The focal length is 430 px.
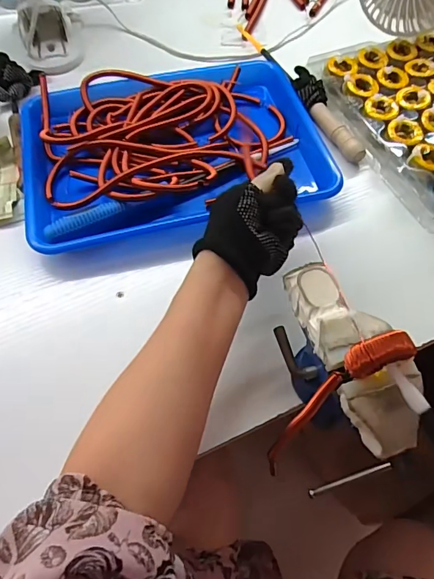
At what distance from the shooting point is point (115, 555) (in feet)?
0.68

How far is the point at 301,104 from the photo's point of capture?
0.53 meters

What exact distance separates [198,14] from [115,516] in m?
0.72

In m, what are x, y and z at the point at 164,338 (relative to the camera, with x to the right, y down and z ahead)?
(-0.037, 0.034, 0.302)

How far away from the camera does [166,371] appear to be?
0.952 ft

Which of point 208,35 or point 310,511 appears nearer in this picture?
point 208,35

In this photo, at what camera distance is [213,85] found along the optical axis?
53.6 centimetres

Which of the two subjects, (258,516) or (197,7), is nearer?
(197,7)

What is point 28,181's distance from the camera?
18.53 inches

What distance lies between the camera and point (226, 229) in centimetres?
35.5

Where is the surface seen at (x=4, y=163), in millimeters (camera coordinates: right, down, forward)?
(-254, -150, 513)

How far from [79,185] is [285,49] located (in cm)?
36.7

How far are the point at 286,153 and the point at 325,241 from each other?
0.384 feet

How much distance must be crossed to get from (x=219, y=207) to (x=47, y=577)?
10.78 inches

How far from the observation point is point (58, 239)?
0.43 meters

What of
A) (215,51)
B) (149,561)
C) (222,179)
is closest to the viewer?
(149,561)

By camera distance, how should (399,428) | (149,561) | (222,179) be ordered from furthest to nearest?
(222,179) > (399,428) > (149,561)

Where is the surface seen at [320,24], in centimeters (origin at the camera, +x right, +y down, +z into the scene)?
(15.8, -40.3, 65.3)

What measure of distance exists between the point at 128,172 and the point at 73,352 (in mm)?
203

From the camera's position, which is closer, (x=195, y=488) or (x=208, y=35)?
(x=195, y=488)

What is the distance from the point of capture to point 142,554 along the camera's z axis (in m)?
0.22

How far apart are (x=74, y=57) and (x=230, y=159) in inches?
12.58

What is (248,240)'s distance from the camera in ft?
1.20
